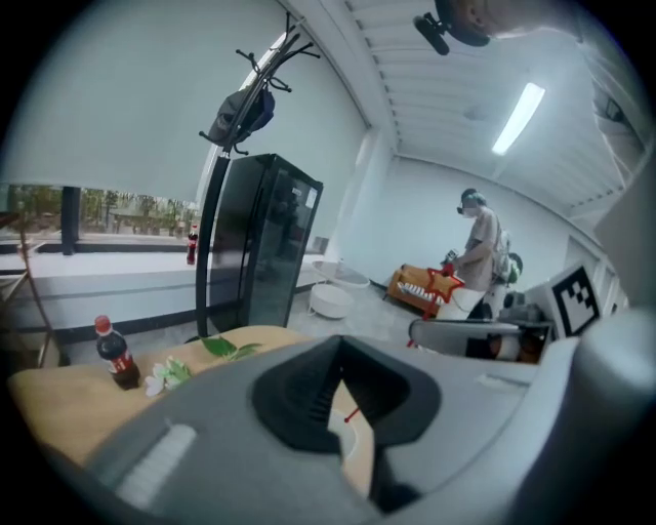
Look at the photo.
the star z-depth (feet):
6.8
